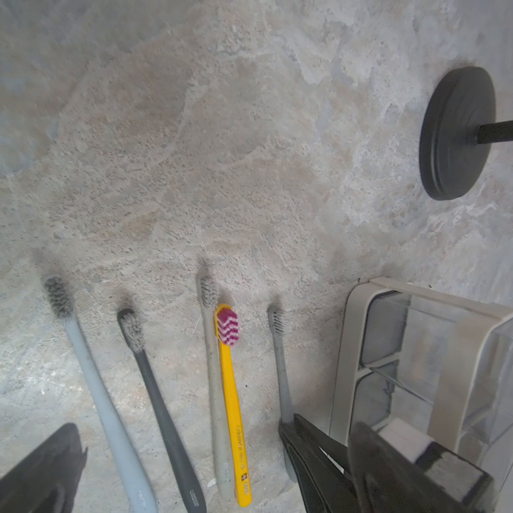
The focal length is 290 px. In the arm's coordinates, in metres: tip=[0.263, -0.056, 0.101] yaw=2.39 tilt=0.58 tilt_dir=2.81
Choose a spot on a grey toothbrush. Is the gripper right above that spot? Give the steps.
Grey toothbrush: at (132, 474)
Where the gripper would land: (147, 338)
Offset right in the picture ≈ -0.012 m
Offset up in the picture ≈ -0.092 m
Picture right, in the arm's axes = (cos(yaw), sin(yaw)) = (cos(2.39), sin(2.39)) = (-0.731, 0.683)
Picture up, in the arm's axes = (-sin(yaw), cos(yaw)) = (-0.683, -0.731)
Move = offset right × picture right + offset up × picture up = -0.012 × (-0.731, 0.683) + (-0.092) × (-0.683, -0.731) = (0.072, 0.059) m
Goal = tip + move = (0.263, -0.056) + (0.072, 0.059) = (0.335, 0.003) m
Length of the move = √(0.072² + 0.059²) = 0.093 m
Lined up (within 0.02 m)? 0.093 ≥ 0.02, so no
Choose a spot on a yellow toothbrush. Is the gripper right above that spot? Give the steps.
Yellow toothbrush: at (226, 323)
Where the gripper would land: (147, 338)
Offset right in the picture ≈ 0.049 m
Offset up in the picture ≈ -0.002 m
Picture right, in the arm's axes = (cos(yaw), sin(yaw)) = (cos(2.39), sin(2.39)) = (-0.731, 0.683)
Picture up, in the arm's axes = (-sin(yaw), cos(yaw)) = (-0.683, -0.731)
Move = offset right × picture right + offset up × picture up = 0.049 × (-0.731, 0.683) + (-0.002) × (-0.683, -0.731) = (-0.034, 0.035) m
Goal = tip + move = (0.263, -0.056) + (-0.034, 0.035) = (0.229, -0.021) m
Length of the move = √((-0.034)² + 0.035²) = 0.049 m
Lined up (within 0.02 m)? 0.049 ≥ 0.02, so no
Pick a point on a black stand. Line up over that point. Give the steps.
Black stand: at (460, 131)
Where the gripper would land: (147, 338)
Offset right in the picture ≈ 0.300 m
Offset up in the picture ≈ 0.124 m
Picture right, in the arm's axes = (cos(yaw), sin(yaw)) = (cos(2.39), sin(2.39)) = (-0.731, 0.683)
Picture up, in the arm's axes = (-sin(yaw), cos(yaw)) = (-0.683, -0.731)
Move = offset right × picture right + offset up × picture up = 0.300 × (-0.731, 0.683) + 0.124 × (-0.683, -0.731) = (-0.304, 0.114) m
Goal = tip + move = (0.263, -0.056) + (-0.304, 0.114) = (-0.041, 0.058) m
Length of the move = √((-0.304)² + 0.114²) = 0.325 m
Already lined up (within 0.02 m)? 0.325 ≥ 0.02, so no
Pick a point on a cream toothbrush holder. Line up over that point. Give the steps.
Cream toothbrush holder: at (449, 348)
Where the gripper would land: (147, 338)
Offset right in the picture ≈ 0.189 m
Offset up in the picture ≈ -0.025 m
Picture right, in the arm's axes = (cos(yaw), sin(yaw)) = (cos(2.39), sin(2.39)) = (-0.731, 0.683)
Picture up, in the arm's axes = (-sin(yaw), cos(yaw)) = (-0.683, -0.731)
Move = offset right × picture right + offset up × picture up = 0.189 × (-0.731, 0.683) + (-0.025) × (-0.683, -0.731) = (-0.121, 0.147) m
Goal = tip + move = (0.263, -0.056) + (-0.121, 0.147) = (0.142, 0.091) m
Length of the move = √((-0.121)² + 0.147²) = 0.190 m
Already lined up (within 0.02 m)? 0.190 ≥ 0.02, so no
